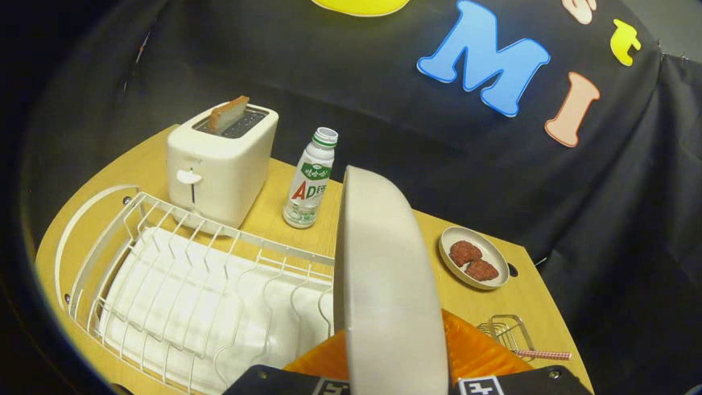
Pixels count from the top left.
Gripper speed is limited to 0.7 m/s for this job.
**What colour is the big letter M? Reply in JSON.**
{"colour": "blue"}

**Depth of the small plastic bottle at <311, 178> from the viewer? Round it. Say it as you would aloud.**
Thirty-nine centimetres.

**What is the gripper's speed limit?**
The gripper's speed limit is 0.7 m/s.

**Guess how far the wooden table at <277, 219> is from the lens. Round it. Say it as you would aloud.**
Forty-five centimetres.

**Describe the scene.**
A gripper with orange fingers holds a pale, smooth object above a wooden table. On the table are a toaster with bread in it, a bottle, a white wire rack and a dish with two brown patties. Black fabric with colourful letters hangs behind.

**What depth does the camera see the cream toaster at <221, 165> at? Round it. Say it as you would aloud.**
Thirty centimetres.

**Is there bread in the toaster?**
Yes, a slice is sticking out.

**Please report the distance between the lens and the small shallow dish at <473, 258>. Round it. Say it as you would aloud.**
Fifty centimetres.

